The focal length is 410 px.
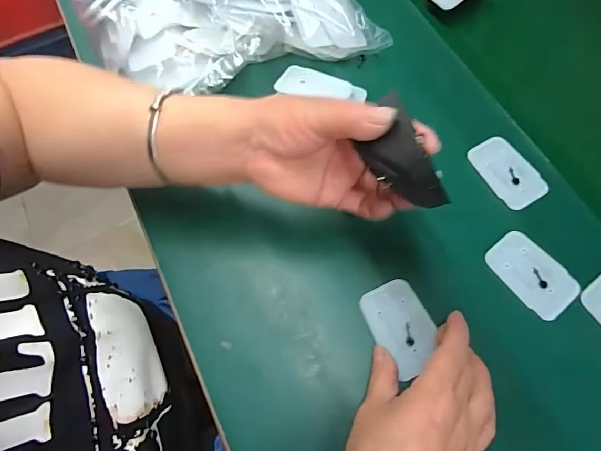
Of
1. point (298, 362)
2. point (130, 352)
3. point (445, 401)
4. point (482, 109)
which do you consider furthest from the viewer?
point (482, 109)

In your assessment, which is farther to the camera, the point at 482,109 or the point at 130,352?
the point at 482,109

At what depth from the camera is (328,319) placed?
323 millimetres

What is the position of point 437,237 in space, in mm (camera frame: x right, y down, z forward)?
(118, 11, 343)

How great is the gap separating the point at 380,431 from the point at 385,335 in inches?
3.32

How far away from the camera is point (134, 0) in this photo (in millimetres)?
387

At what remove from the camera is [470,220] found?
0.342 meters

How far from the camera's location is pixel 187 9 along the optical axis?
0.406 m

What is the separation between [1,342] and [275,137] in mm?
173

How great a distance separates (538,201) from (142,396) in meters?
0.338

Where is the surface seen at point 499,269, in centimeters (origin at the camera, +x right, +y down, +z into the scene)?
(16.4, 3.7, 32.5)

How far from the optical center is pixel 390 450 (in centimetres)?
22.4

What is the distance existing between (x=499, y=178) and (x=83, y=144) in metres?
0.332

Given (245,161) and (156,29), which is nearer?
(245,161)

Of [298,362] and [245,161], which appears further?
[298,362]

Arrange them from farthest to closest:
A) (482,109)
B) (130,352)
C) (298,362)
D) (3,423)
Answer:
(482,109)
(298,362)
(130,352)
(3,423)

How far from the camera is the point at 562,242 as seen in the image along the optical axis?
0.328m

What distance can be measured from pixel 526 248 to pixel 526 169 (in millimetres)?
76

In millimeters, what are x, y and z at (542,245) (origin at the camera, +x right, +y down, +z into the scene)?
(203, 17, 328)

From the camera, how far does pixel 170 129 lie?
27.8 centimetres

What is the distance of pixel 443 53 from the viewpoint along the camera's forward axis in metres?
0.418

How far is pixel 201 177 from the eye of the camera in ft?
0.956

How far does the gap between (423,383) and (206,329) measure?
0.553 feet
